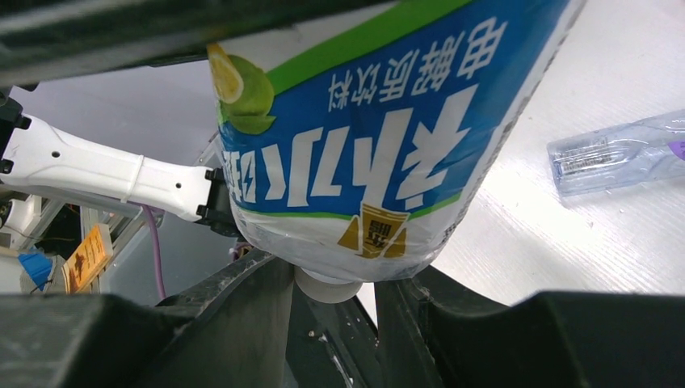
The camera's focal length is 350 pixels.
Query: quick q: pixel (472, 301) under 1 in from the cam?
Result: no
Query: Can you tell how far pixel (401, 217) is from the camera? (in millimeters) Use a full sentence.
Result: Pixel (401, 217) appears at a camera distance of 71 mm.
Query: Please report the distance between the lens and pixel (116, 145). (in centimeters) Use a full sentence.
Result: Pixel (116, 145) appears at a camera distance of 68.0 cm.
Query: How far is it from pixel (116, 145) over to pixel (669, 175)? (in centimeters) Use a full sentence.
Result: Measured in 3D, the distance from pixel (116, 145) to pixel (669, 175) is 82.4 cm.
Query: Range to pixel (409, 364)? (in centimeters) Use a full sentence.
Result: Pixel (409, 364) is at a depth of 7.5 cm.
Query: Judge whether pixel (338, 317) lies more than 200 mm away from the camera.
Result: yes
